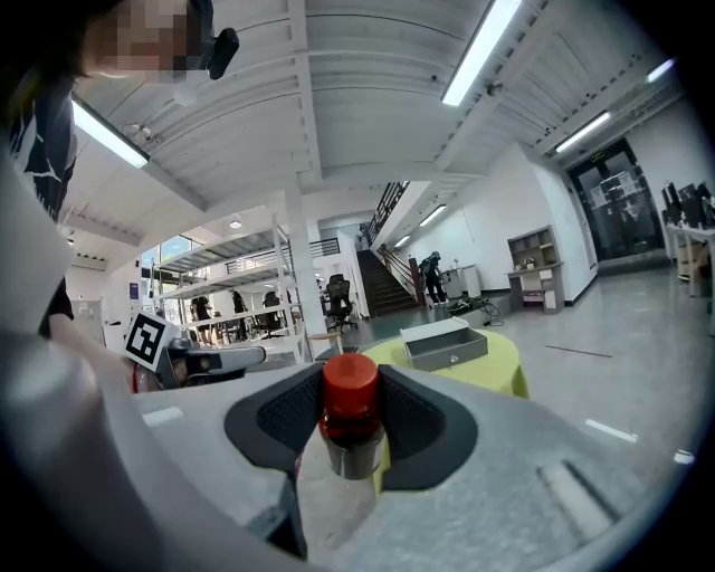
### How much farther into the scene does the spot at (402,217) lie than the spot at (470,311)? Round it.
1.8 m

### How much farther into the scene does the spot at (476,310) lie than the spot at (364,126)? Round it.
0.8 m

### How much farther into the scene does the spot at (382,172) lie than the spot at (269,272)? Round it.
0.6 m

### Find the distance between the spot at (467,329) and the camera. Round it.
0.5 m

